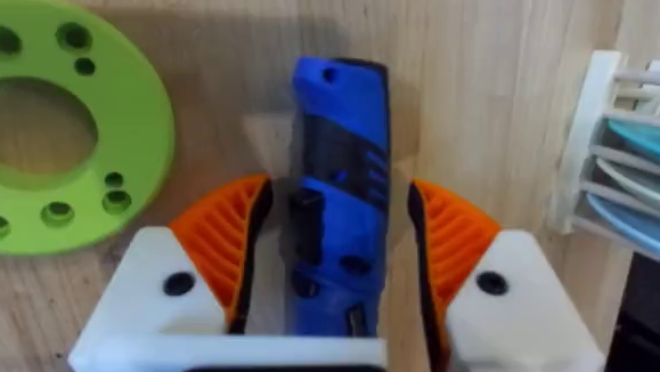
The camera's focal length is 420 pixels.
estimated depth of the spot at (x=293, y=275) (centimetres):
19.3
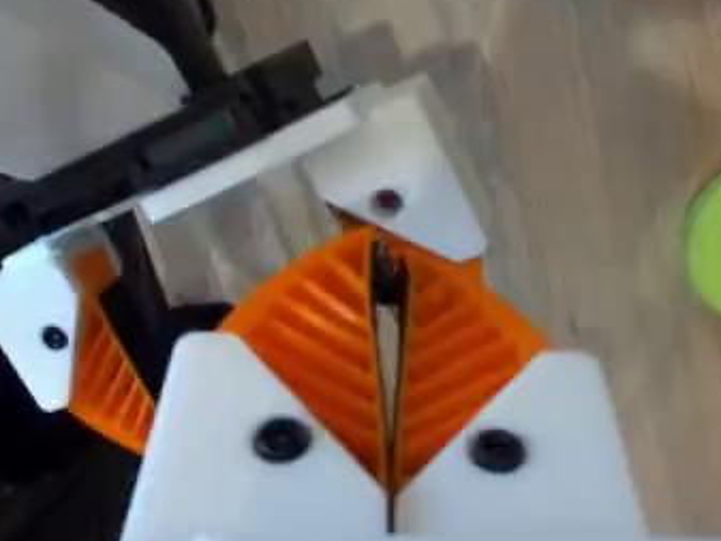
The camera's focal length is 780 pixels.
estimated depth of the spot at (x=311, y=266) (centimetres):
18.2
